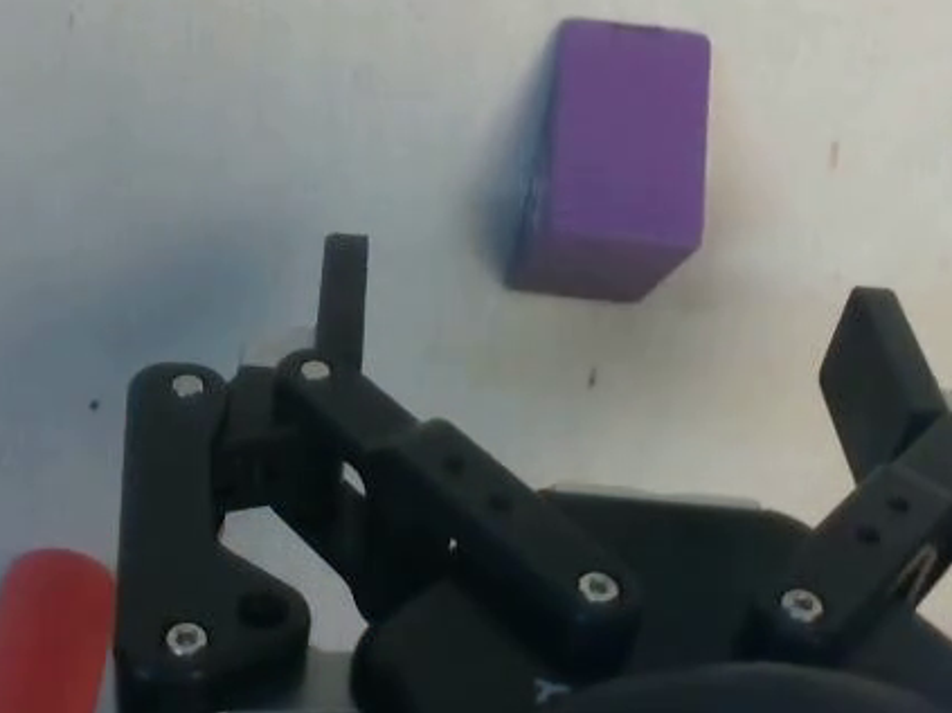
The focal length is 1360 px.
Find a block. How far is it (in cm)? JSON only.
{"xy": [608, 158], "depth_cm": 24.9}
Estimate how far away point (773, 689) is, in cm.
11.7
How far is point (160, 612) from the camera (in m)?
0.145
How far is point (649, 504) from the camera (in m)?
0.157
